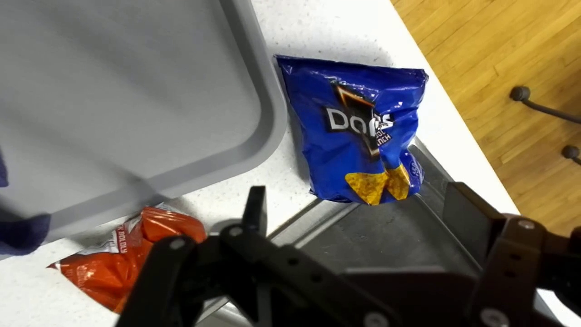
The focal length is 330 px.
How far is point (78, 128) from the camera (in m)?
0.261
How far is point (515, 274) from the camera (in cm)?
8.1
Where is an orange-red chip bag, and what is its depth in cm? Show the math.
Pixel: (118, 260)
Edge pixels: (82, 291), (173, 211)
Span in the image = √((173 - 82)² + (291 - 211)²) = 121 px
Physical span ≈ 9.9 cm
Distance = focal length · physical span / span in the image = 330 · 9.9 / 121 = 27.0 cm
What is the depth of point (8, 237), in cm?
27.6
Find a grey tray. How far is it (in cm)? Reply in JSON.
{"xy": [135, 91], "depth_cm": 25.3}
